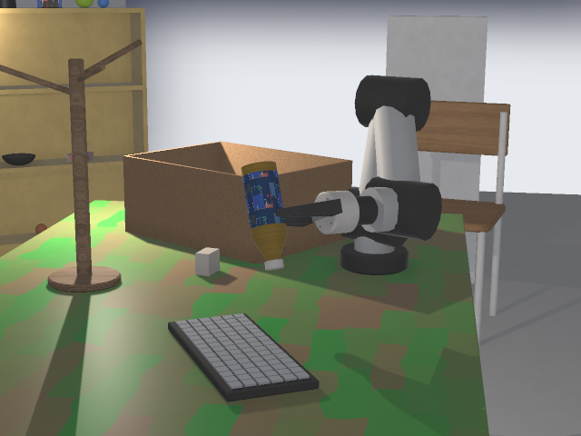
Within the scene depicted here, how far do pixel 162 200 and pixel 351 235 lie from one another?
44.0cm

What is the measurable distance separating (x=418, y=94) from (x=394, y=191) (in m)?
0.239

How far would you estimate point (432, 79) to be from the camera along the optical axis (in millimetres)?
4224

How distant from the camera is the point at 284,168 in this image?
2.244 m

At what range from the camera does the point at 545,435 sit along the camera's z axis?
9.512 feet

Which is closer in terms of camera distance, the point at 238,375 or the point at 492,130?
the point at 238,375

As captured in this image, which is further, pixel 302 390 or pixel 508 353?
pixel 508 353

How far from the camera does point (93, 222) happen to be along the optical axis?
2.272 meters

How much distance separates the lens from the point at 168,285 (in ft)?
5.879

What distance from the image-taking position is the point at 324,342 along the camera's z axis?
1.505m

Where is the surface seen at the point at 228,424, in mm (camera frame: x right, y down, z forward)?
(-77, 255, 1218)

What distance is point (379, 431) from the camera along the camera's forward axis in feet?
3.940

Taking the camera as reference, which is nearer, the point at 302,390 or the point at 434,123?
the point at 302,390

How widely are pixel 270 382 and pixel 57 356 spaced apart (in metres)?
0.338

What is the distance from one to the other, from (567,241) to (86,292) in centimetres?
389.2

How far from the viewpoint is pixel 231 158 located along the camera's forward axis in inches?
92.53

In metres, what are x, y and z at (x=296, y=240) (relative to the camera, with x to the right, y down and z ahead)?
(0.012, 0.045, 2.017)

